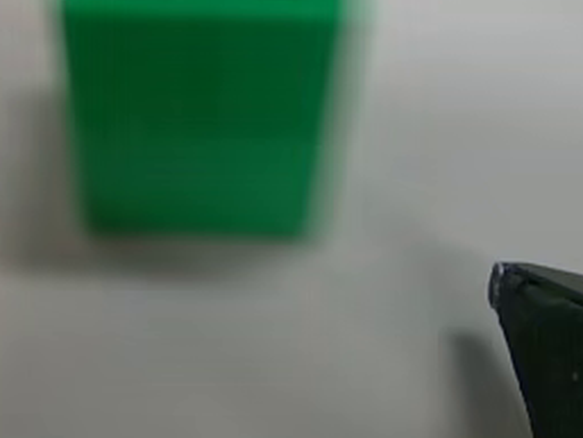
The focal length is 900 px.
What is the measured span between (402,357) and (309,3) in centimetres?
4.3

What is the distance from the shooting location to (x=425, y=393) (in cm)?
10.5

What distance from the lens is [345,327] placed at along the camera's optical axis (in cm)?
10.9

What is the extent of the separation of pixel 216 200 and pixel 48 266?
0.075ft

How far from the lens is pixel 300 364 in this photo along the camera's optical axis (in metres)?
0.105

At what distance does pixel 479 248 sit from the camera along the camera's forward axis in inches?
4.65

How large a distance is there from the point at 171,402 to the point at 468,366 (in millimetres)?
35

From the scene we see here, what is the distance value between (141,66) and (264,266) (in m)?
0.032

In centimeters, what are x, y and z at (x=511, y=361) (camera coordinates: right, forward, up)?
(2.5, 10.8, -1.7)

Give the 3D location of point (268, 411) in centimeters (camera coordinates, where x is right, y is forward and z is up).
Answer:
(-0.3, 10.1, -2.2)

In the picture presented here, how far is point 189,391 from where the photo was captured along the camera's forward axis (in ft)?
0.331

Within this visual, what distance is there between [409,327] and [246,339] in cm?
2.0

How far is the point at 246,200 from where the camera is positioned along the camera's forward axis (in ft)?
0.354

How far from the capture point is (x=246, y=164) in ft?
0.339

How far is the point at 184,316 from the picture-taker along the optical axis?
0.107 meters

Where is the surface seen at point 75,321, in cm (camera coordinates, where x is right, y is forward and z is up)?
(-2.6, 10.5, -1.2)

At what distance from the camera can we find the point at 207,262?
0.112 meters

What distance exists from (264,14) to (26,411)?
0.163 ft
